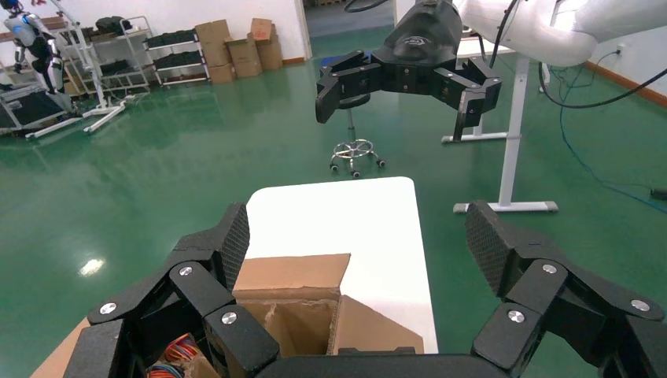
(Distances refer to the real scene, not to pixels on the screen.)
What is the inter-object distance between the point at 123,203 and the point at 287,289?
2936 mm

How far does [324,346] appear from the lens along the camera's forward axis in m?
0.484

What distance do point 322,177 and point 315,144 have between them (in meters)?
0.663

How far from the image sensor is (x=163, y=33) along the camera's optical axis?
573.8 centimetres

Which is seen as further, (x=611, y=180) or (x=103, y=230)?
(x=103, y=230)

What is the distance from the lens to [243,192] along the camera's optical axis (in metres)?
2.800

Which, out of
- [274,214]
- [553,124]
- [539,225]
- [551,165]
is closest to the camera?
[274,214]

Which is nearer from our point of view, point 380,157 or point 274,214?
point 274,214

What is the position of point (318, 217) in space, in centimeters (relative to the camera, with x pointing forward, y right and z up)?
(107.1, -4.7, -7.6)

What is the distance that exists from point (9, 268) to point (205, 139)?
2017mm

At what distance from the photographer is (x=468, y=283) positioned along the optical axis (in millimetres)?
1582

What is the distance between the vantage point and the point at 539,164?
2372 millimetres

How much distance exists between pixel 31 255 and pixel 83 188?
0.908m

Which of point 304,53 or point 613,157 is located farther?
point 304,53

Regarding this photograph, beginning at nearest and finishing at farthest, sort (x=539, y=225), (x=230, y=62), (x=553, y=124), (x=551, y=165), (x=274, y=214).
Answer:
(x=274, y=214)
(x=539, y=225)
(x=551, y=165)
(x=553, y=124)
(x=230, y=62)

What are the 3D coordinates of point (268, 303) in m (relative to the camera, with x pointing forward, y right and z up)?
(0.460, -0.088, -0.148)

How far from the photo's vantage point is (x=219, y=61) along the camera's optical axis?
5.593 metres

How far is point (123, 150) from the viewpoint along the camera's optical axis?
380.1 centimetres

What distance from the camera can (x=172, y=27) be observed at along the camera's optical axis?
223.93 inches

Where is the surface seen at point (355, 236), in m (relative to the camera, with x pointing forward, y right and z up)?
(0.965, 0.059, -0.122)

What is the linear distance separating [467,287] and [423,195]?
2.571 feet

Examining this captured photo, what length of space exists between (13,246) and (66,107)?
3485mm

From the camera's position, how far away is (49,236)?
100.34 inches
